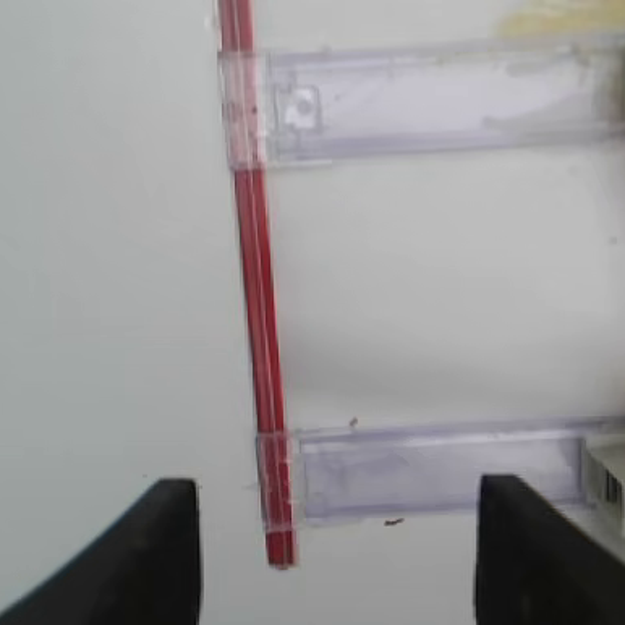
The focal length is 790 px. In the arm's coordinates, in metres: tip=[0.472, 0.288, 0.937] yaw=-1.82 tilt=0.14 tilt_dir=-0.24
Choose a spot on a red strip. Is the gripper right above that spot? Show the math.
Red strip: at (276, 494)
Spot straight below the gripper: (332, 321)
Gap right in the image ≈ -0.022 m
Gap up in the image ≈ -0.068 m
Image right, in the arm's axes = (cos(yaw), sin(yaw)) = (cos(-1.82), sin(-1.82)) = (-0.247, -0.969)
Image up, in the arm's axes = (-sin(yaw), cos(yaw)) = (0.969, -0.247)
Move = gap right × image right + gap up × image up = -0.022 × (-0.247, -0.969) + (-0.068) × (0.969, -0.247) = (-0.060, 0.038) m
New position = tip + move = (0.472, 0.288) + (-0.060, 0.038) = (0.412, 0.326) m
Length of the move = √((-0.060)² + 0.038²) = 0.071 m
Lined up (within 0.02 m)? 0.071 ≥ 0.02, so no
